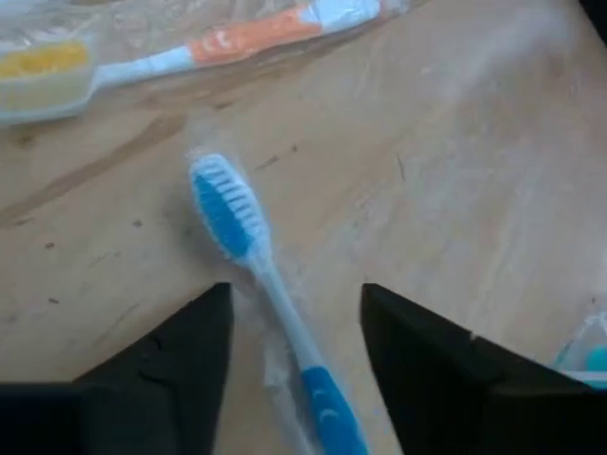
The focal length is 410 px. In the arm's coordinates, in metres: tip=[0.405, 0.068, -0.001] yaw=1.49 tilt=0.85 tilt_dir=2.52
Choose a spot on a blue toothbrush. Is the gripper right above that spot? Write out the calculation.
Blue toothbrush: at (253, 253)
Spot straight below the gripper: (294, 299)
Offset right in the image ≈ -0.017 m
Offset up in the image ≈ 0.009 m
Image right, in the arm's axes = (cos(yaw), sin(yaw)) = (cos(1.49), sin(1.49)) = (0.081, 0.997)
Image up, in the arm's axes = (-sin(yaw), cos(yaw)) = (-0.997, 0.081)
Move = offset right × image right + offset up × image up = -0.017 × (0.081, 0.997) + 0.009 × (-0.997, 0.081) = (-0.010, -0.016) m
Target = tip + move = (0.405, 0.068) + (-0.010, -0.016) = (0.395, 0.052) m
Length of the move = √((-0.010)² + (-0.016)²) = 0.019 m
Lined up (within 0.02 m)? 0.019 < 0.02, so yes
